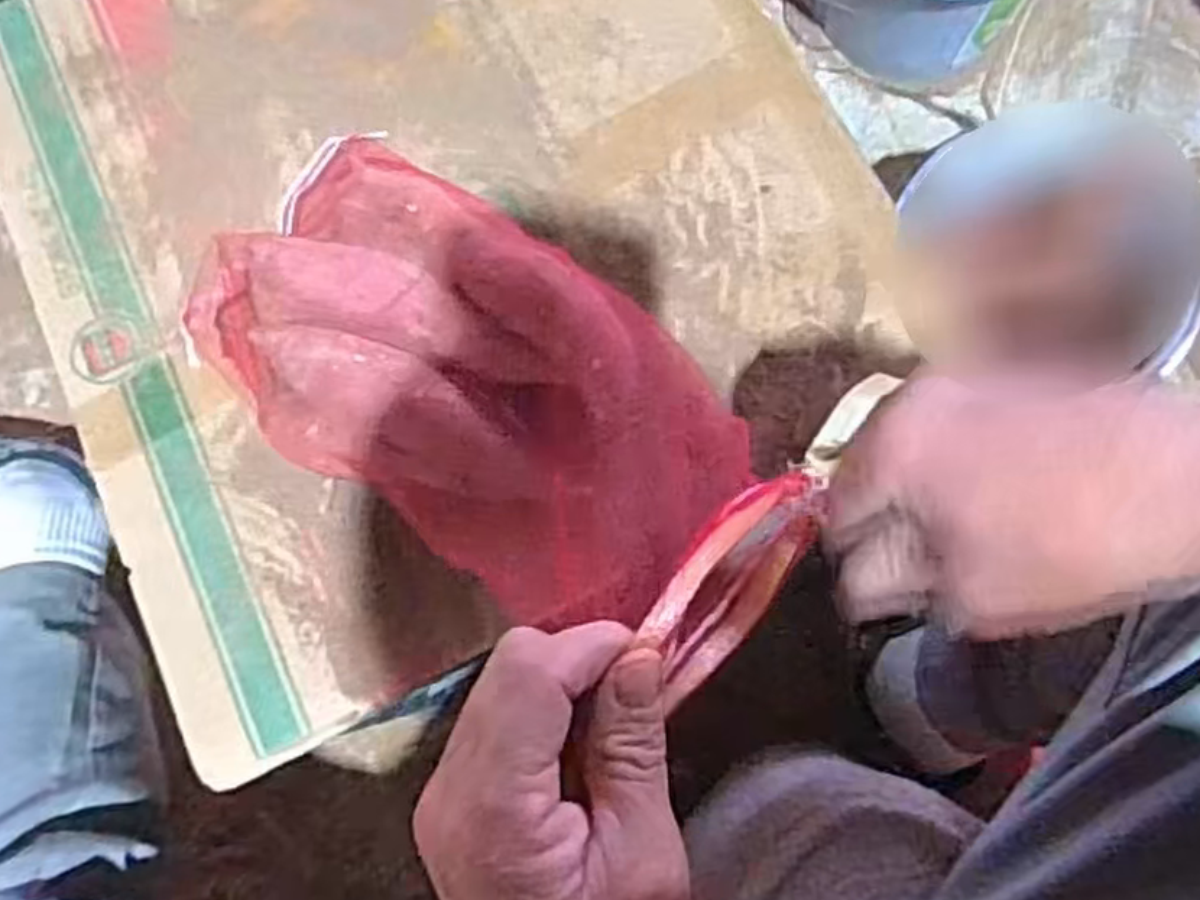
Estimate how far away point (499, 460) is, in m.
0.352
